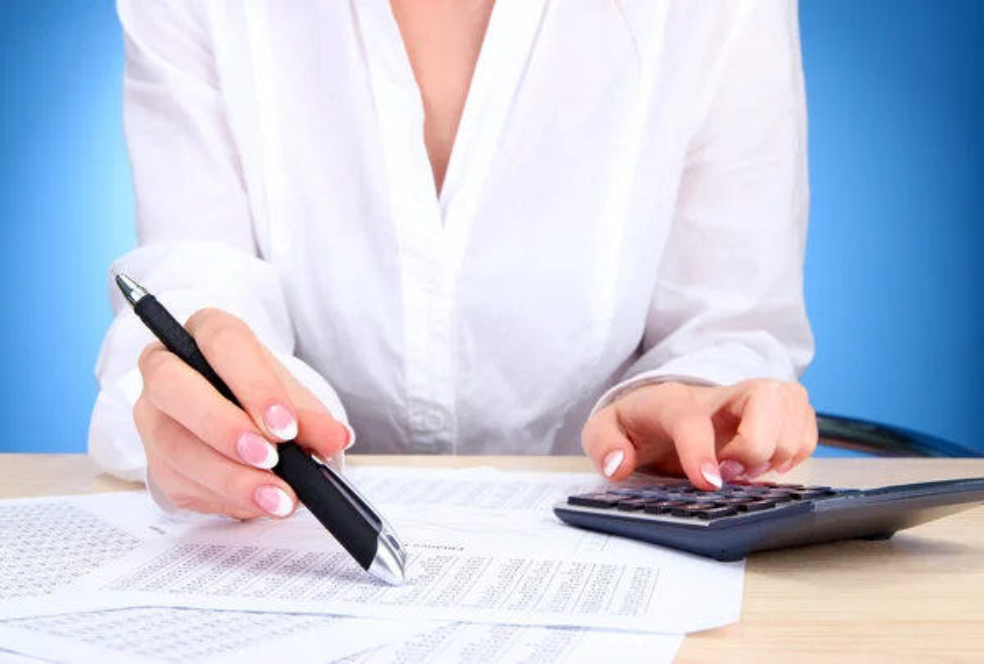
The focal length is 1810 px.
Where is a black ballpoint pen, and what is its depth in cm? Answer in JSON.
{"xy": [294, 459], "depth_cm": 60.8}
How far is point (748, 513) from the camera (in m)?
0.593
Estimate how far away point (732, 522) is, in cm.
59.2
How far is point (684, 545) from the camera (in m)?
0.607
